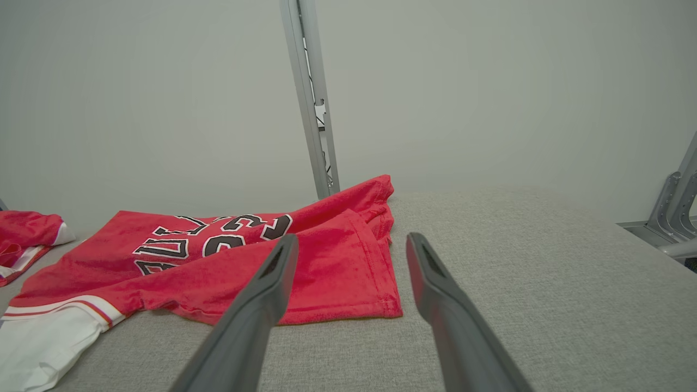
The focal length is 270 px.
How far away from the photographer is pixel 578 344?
182mm

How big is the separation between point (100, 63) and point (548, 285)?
2.997 ft

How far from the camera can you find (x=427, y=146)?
0.688 m

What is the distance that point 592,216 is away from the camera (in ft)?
1.089

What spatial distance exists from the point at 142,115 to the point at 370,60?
1.862 feet

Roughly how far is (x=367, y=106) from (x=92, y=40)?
637mm

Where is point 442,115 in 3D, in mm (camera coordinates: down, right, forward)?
(-193, 234, 654)

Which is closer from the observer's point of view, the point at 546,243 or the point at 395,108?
the point at 546,243

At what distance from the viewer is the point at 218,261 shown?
25.2 centimetres

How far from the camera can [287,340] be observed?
210 millimetres

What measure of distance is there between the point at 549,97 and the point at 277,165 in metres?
0.682

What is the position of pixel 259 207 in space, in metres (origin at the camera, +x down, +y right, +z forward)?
(0.037, -0.245, 0.759)

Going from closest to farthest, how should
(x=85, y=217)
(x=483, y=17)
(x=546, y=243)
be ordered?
(x=546, y=243)
(x=483, y=17)
(x=85, y=217)

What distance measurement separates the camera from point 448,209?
0.381 meters

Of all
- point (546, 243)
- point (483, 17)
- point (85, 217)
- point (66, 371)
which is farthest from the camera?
point (85, 217)

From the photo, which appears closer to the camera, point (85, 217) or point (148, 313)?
point (148, 313)

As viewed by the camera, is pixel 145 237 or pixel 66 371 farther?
pixel 145 237

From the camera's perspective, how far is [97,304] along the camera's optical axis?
0.239 meters

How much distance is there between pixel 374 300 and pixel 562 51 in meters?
0.709

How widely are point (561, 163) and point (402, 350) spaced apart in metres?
0.748

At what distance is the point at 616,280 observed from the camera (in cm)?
23.3

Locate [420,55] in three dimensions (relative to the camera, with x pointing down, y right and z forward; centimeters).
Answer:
(-31.0, 16.5, 60.0)

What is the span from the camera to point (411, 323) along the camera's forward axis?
21.4cm
